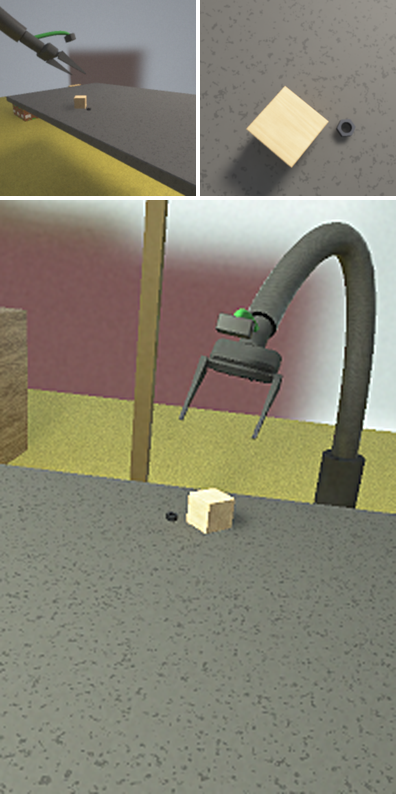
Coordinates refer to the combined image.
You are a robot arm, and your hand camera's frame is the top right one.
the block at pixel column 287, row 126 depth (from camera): 8.8 inches
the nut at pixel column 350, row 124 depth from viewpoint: 10.5 inches
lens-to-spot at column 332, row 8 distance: 12.0 inches
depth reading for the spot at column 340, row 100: 10.9 inches
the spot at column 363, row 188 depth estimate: 10.1 inches
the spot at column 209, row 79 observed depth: 11.0 inches
